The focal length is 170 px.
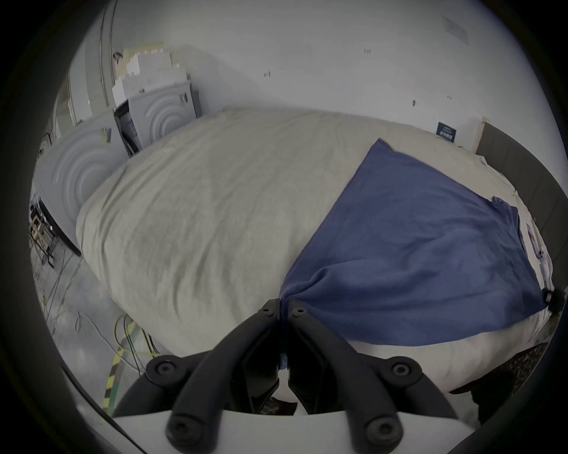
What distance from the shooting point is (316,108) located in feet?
3.013

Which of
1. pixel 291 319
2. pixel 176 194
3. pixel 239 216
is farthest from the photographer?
pixel 176 194

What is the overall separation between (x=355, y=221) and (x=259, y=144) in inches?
12.48

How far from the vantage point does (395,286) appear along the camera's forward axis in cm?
13.9

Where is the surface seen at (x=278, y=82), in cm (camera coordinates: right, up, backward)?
(-4.2, 96.7, -84.0)

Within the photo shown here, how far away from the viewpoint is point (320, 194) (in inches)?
9.53

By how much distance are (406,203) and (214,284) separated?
0.295m

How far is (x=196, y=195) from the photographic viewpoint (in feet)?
0.857

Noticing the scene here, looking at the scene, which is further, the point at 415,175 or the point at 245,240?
the point at 415,175

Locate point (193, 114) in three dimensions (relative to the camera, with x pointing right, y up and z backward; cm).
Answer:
(-71.2, 88.3, -98.2)

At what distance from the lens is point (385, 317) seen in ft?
0.401

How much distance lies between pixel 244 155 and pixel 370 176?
0.880 ft

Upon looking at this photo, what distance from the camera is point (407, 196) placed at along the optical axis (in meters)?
0.234

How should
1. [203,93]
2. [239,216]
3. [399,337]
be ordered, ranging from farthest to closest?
[203,93]
[239,216]
[399,337]

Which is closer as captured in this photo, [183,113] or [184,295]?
[184,295]

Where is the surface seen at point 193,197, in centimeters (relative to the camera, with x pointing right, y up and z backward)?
(-15.5, 5.2, -25.8)

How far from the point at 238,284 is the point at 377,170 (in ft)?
1.021

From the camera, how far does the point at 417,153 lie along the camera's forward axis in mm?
378

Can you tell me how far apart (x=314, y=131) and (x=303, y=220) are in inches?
14.86

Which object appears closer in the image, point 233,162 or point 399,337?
point 399,337

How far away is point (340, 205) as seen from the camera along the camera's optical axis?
0.735 feet

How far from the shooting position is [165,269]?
0.168 meters

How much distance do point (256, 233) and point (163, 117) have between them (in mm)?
1180
